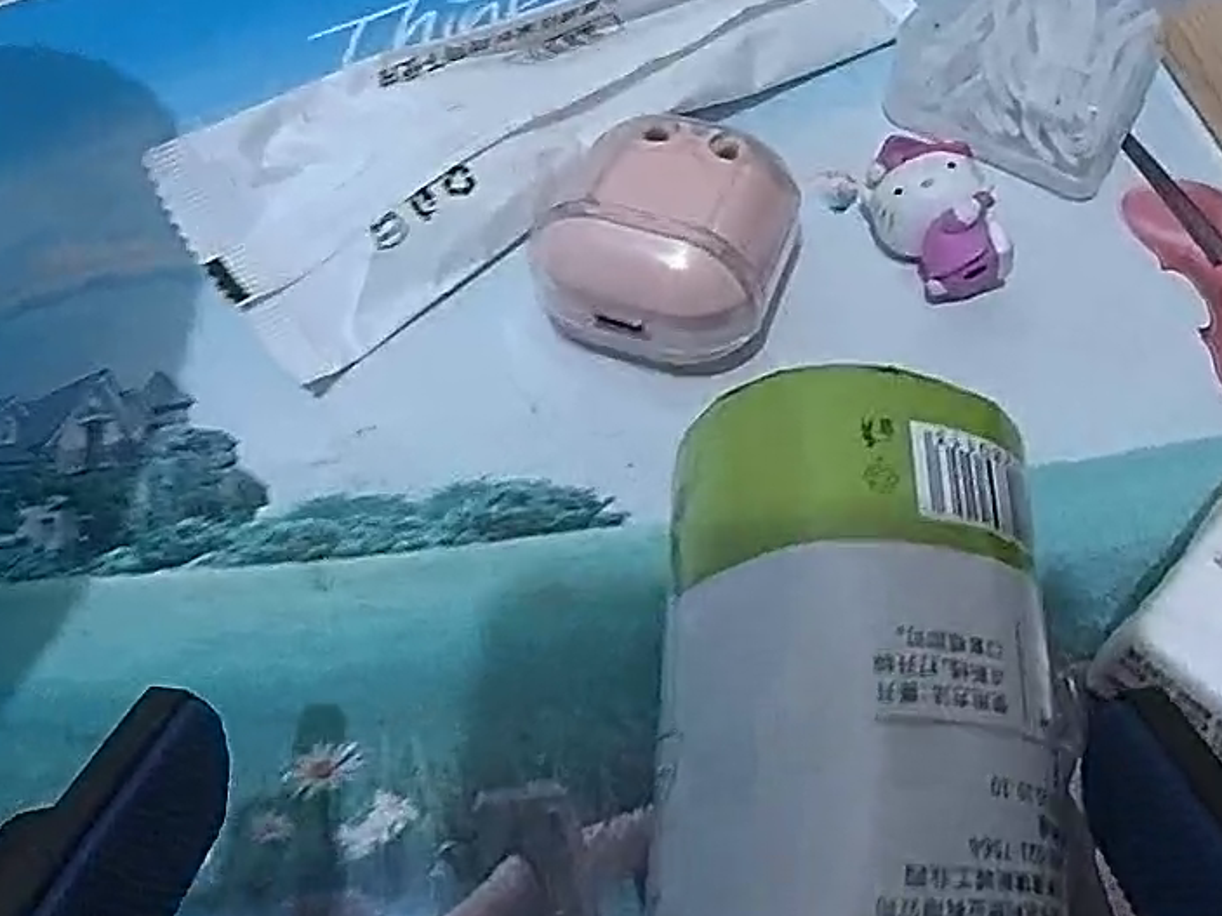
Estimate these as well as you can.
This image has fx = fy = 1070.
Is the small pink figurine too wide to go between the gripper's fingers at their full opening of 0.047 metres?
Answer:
No.
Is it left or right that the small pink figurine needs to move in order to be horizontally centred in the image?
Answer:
Left.
